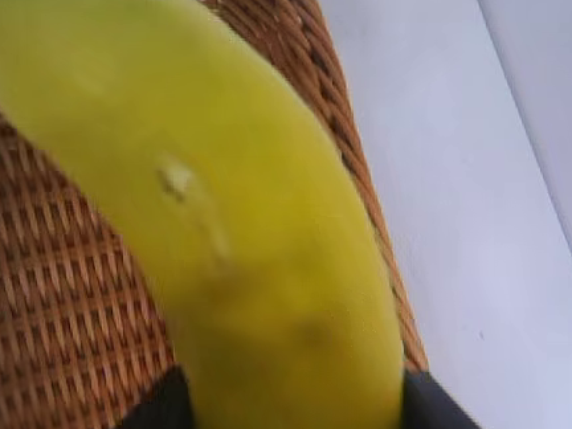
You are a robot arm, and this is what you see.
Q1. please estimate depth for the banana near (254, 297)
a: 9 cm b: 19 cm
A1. a

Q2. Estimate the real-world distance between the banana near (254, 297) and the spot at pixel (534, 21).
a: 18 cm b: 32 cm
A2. b

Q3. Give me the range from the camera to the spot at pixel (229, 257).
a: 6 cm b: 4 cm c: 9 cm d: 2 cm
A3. c

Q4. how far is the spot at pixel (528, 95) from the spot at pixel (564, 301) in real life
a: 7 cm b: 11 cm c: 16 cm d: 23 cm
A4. b

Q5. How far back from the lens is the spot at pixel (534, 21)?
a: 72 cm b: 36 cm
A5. b

